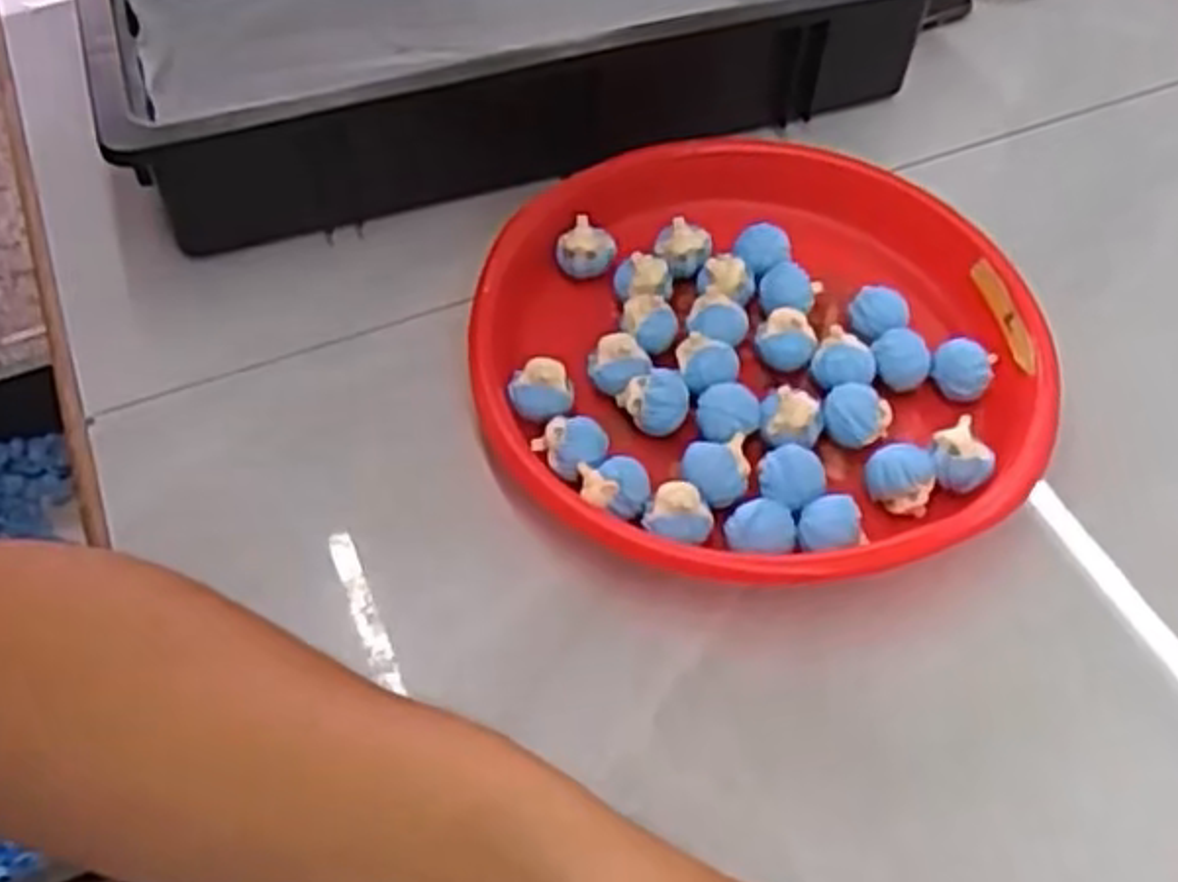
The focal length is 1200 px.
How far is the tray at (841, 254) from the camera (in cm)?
55.3
